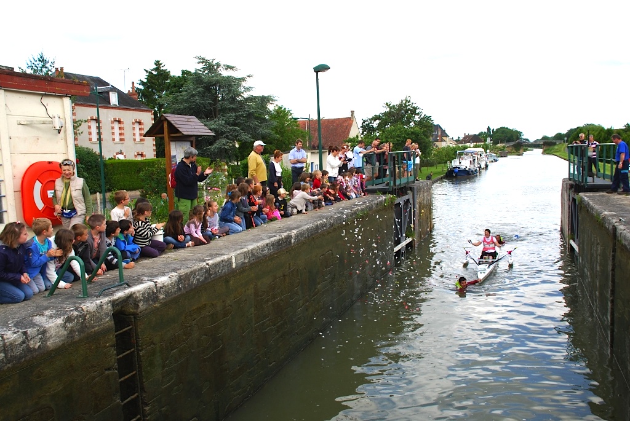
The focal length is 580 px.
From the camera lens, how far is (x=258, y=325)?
22.4ft

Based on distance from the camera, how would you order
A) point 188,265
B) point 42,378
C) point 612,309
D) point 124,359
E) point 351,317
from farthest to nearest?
point 351,317
point 612,309
point 188,265
point 124,359
point 42,378

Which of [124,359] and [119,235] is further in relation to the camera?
[119,235]

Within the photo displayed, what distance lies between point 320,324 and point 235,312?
3.03 metres

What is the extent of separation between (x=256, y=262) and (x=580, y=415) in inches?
161

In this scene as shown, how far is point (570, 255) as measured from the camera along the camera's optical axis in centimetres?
1572

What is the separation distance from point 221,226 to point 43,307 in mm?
3890

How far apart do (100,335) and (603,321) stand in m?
8.05

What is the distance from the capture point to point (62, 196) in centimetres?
710

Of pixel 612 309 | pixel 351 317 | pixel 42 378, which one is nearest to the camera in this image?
pixel 42 378

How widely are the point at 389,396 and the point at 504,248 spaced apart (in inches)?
451

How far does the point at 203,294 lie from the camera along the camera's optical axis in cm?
572

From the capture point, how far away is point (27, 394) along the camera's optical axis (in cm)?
374

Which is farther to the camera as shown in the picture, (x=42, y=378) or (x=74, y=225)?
(x=74, y=225)

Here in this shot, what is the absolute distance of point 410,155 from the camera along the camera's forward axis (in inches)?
736

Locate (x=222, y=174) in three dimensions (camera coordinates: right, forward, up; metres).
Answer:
(-2.89, 18.03, 1.13)

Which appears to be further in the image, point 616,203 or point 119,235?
point 616,203

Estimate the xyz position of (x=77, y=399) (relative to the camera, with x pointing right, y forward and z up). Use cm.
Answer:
(-169, 411, -135)

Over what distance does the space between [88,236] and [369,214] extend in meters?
7.77

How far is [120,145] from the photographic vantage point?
130 feet

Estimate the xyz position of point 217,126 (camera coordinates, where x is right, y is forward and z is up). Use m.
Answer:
(-5.86, 34.75, 5.03)

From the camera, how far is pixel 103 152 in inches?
1500

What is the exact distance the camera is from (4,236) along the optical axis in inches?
179
